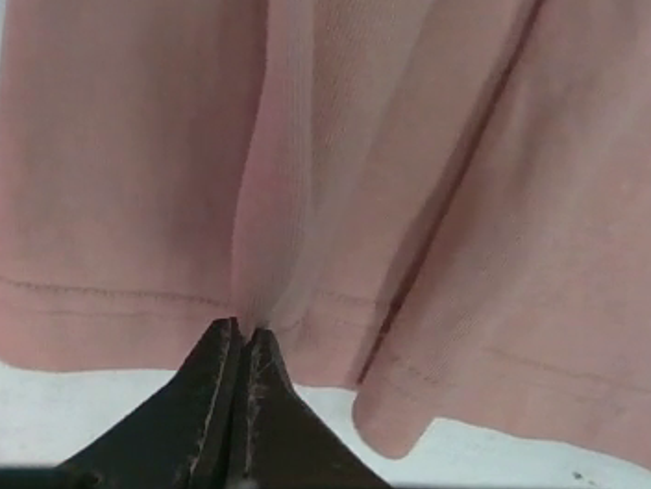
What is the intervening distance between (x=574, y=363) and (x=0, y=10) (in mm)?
157

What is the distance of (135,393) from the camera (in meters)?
0.197

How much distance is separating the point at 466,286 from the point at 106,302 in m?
0.084

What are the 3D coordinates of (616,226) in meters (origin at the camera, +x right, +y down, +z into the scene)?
(0.065, -0.004, 0.169)

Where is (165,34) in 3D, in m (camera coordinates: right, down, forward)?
(-0.030, -0.040, 0.136)

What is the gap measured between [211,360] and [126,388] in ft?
0.291

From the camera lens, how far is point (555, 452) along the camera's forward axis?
225 mm

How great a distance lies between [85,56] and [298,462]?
0.093m

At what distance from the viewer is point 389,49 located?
13.9 centimetres

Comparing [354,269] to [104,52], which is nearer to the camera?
[104,52]

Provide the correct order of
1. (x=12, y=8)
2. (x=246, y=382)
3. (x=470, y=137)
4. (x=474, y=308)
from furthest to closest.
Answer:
(x=474, y=308) > (x=470, y=137) > (x=12, y=8) > (x=246, y=382)

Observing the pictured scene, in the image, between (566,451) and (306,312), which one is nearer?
(306,312)

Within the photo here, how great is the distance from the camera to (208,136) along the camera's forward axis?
148 millimetres

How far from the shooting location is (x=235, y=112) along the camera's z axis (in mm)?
146

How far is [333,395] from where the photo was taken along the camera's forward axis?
20.1cm

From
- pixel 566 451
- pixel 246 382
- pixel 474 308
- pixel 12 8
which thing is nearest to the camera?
pixel 246 382

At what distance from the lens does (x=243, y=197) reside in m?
0.155

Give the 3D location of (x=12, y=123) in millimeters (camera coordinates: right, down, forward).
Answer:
(-63, -24, 142)

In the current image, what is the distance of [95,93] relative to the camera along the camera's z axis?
0.463ft

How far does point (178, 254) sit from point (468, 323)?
0.071m

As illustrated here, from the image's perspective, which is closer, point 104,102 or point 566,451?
point 104,102

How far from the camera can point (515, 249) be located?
0.165 meters

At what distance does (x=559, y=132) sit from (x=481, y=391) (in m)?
0.076
